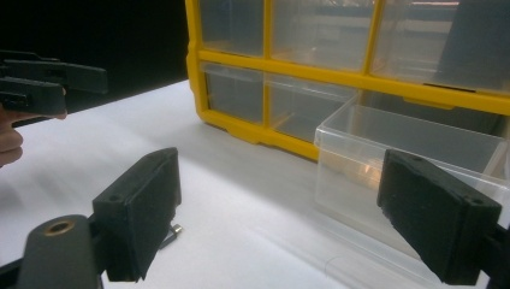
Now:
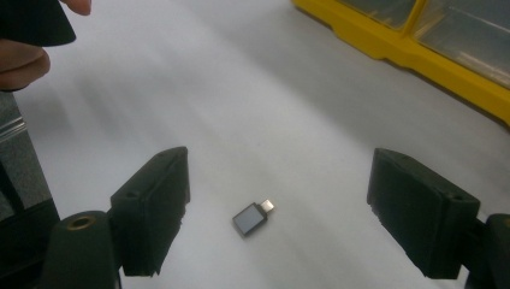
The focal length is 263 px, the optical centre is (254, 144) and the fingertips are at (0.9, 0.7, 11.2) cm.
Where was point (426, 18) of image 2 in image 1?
[278, 118]
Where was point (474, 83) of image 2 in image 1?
[306, 146]
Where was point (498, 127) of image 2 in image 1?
[321, 166]
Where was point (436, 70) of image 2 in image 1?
[287, 143]
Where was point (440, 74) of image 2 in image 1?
[289, 145]
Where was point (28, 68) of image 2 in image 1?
[8, 153]
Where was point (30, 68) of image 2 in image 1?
[9, 153]
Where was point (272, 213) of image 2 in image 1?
[180, 232]
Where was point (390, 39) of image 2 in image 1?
[258, 130]
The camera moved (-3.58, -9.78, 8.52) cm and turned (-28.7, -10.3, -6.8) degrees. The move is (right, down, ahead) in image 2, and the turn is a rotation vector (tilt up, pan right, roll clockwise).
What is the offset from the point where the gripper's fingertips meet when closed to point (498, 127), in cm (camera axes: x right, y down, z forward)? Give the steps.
Same point in image 1: (321, 166)
Lens distortion: small
With the camera's turn undone = (321, 166) rotated by (28.7, 10.3, 6.8) degrees = (389, 37)
Parallax in x = 389 - 498 = -109 px
Pixels from centre = 389 - 254 = 135 px
Depth = (focal length · move right - pixels from centre · move ahead) / parallax = (263 · (-3.58) - 135 · 8.52) / (-109) = (-941.54 - 1150.2) / (-109) = -2091.74 / (-109) = 19.2 cm
Right of the camera ≈ 18.0 cm
Down from the camera ≈ -1.3 cm
From the fingertips = (right, down, depth) - fingertips = (18.0, -1.3, 19.2) - (0.9, 0.7, 11.2) = (17.1, -2.0, 8.0) cm
Would the fingertips close on that exact spot? no
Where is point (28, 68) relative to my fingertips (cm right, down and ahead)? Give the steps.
Same point in image 1: (8, 153)
Lens distortion: small
With the camera's turn undone = (8, 153) rotated by (28.7, 10.3, 6.8) degrees = (68, -8)
Parallax in y = -8 - 68 = -76 px
Pixels from centre = -8 - 144 = -152 px
Depth = (focal length · move down - pixels from centre · move ahead) / parallax = (263 · (-9.78) - (-152) · 8.52) / (-76) = (-2572.14 - (-1295.04)) / (-76) = -1277.1 / (-76) = 16.8 cm
Right of the camera ≈ -14.7 cm
Down from the camera ≈ -4.9 cm
From the fingertips = (right, down, depth) - fingertips = (-14.7, -4.9, 16.8) - (0.9, 0.7, 11.2) = (-15.6, -5.6, 5.6) cm
Would the fingertips close on that exact spot? no
